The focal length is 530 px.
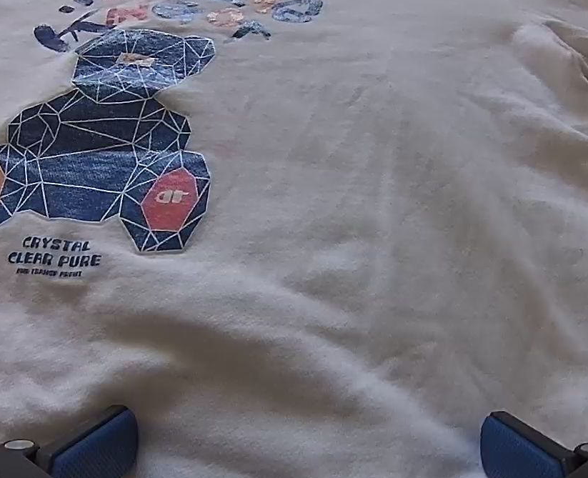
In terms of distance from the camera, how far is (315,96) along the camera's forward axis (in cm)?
21.0

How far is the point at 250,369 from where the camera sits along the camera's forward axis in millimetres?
148

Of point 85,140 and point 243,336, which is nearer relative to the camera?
point 243,336

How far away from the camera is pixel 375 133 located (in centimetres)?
19.8

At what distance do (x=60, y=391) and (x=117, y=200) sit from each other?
0.070 m

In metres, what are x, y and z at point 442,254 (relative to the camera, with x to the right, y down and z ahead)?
(0.049, 0.004, 0.170)

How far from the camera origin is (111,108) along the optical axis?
0.205 meters

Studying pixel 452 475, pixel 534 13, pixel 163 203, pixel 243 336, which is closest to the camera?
pixel 452 475

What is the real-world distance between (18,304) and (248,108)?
11.3cm

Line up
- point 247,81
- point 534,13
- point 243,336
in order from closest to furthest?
point 243,336
point 247,81
point 534,13

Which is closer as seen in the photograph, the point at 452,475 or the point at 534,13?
the point at 452,475

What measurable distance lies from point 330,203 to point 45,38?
181 mm

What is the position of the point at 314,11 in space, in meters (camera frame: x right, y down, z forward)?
(0.009, -0.112, 0.245)

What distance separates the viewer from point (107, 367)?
0.483ft

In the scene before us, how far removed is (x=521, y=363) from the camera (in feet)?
0.491

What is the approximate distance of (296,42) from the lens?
230mm

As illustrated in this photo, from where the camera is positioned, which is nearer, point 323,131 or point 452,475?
point 452,475

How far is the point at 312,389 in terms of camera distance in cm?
14.4

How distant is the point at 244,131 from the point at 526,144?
112 mm

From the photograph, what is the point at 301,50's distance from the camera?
227 mm

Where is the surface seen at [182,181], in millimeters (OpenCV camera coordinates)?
(-39, -21, 185)

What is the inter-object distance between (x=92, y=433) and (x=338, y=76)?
169 millimetres

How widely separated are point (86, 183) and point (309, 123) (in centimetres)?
8.7
